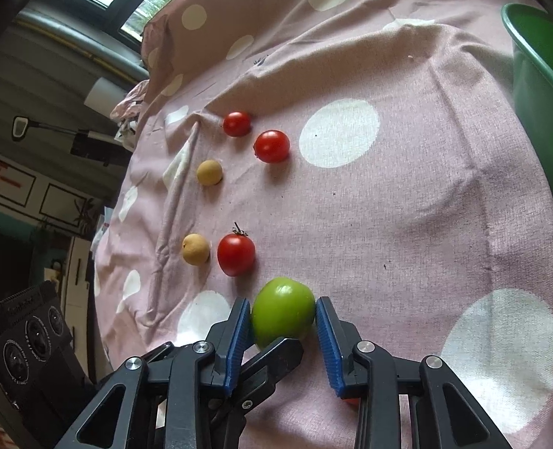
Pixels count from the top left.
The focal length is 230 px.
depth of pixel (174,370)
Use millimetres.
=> 61 mm
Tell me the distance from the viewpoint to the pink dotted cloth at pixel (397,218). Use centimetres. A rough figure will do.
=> 12 cm
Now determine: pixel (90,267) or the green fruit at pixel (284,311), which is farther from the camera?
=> pixel (90,267)
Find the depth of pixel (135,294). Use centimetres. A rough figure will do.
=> 24 cm
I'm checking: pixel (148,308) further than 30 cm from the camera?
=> nope
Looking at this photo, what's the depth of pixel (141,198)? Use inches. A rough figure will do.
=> 13 in
